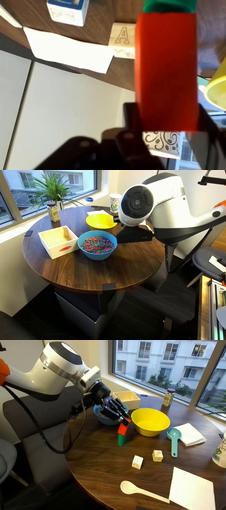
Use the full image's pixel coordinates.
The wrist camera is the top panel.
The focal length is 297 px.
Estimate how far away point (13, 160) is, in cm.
164.2
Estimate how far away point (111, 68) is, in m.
0.487
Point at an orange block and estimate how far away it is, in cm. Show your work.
Location: (166, 66)
Endpoints: (164, 13), (167, 131)
Apparent size = sqrt((167 - 164)^2 + (131 - 13)^2) = 118 px
Actual size: about 5.9 cm
Depth = focal length * actual size / apparent size = 297 * 5.9 / 118 = 14.9 cm
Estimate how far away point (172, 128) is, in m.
0.145
